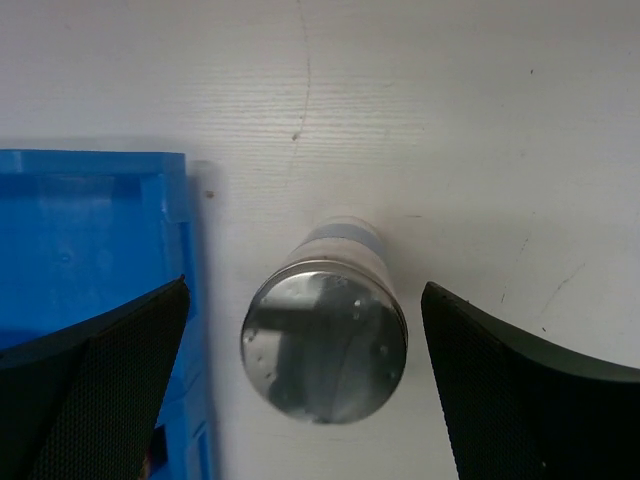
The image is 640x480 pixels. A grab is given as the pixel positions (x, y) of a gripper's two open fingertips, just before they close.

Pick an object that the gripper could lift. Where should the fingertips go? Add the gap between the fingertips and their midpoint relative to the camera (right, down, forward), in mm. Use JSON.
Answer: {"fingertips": [[234, 295], [424, 338]], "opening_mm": 81, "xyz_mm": [3, 29, 162]}

